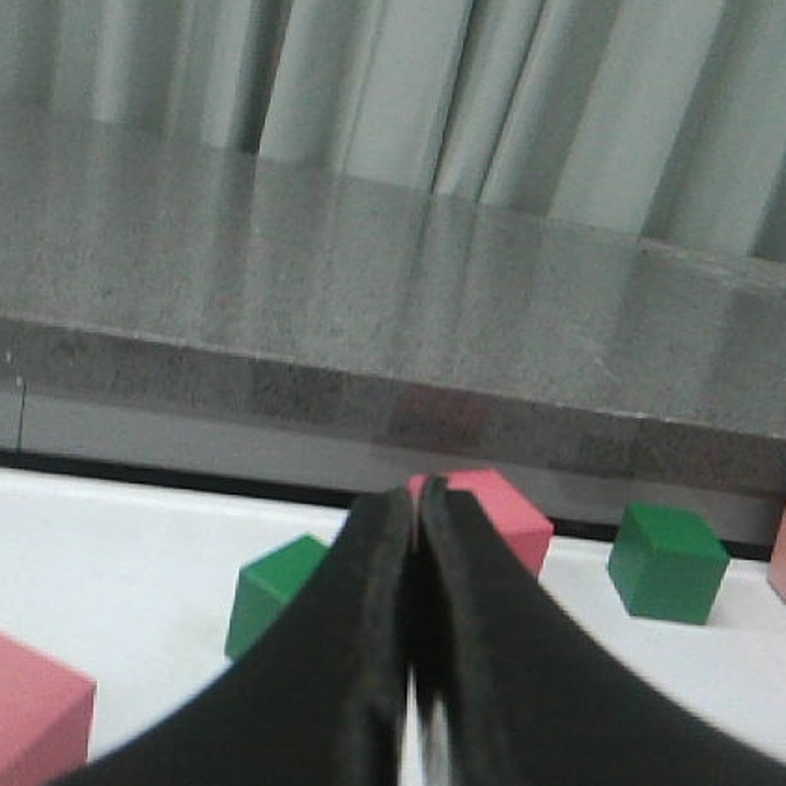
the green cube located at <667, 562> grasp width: 63 millimeters
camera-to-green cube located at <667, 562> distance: 533 millimeters
